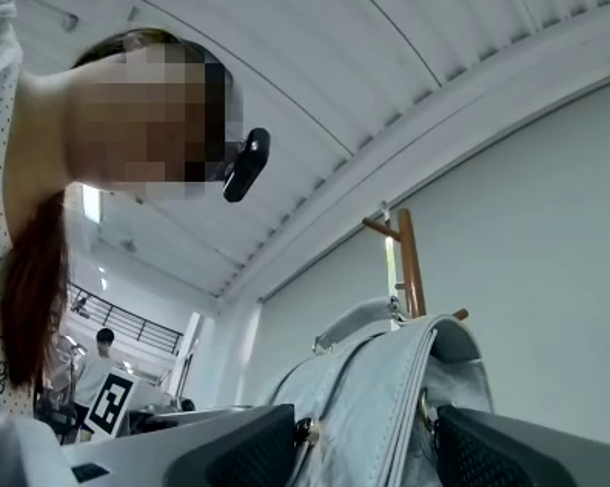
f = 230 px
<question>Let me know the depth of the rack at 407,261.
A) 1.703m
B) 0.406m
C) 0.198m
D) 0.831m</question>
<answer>B</answer>
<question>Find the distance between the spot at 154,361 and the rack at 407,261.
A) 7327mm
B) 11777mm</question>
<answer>A</answer>
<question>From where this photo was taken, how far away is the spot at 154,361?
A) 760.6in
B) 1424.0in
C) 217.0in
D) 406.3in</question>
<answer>C</answer>
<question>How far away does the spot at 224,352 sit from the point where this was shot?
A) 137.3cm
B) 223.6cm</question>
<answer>B</answer>
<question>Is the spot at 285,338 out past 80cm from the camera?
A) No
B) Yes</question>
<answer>B</answer>
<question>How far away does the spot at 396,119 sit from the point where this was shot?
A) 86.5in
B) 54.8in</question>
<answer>B</answer>
